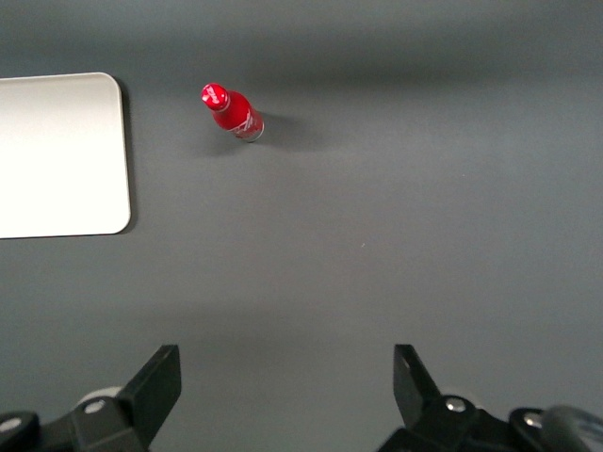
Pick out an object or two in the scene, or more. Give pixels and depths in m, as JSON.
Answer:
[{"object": "off-white tray", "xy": [57, 154], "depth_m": 0.605}, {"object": "small red coke bottle", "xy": [234, 110], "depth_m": 0.441}]

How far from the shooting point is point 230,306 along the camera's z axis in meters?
0.608

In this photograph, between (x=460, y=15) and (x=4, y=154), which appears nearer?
(x=460, y=15)

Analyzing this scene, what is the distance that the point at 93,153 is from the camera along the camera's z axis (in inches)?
23.70

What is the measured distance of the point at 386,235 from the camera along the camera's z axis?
59.0 centimetres

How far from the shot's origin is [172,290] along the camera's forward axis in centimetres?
61.1

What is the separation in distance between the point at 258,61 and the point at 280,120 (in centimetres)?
10.0

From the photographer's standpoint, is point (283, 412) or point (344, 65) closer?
point (344, 65)

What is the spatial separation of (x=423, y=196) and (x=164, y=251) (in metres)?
0.437

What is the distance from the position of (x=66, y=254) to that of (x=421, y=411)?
0.677 meters

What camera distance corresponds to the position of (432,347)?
597 mm

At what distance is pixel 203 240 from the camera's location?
603 mm

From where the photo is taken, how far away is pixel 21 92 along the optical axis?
60.1 centimetres

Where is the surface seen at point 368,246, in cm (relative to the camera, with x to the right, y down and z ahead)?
(10.3, 3.2, 59.2)

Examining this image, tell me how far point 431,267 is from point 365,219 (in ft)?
0.436

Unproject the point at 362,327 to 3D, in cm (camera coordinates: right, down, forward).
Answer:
(9.3, 16.7, 60.0)

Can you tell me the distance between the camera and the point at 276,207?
1.951ft
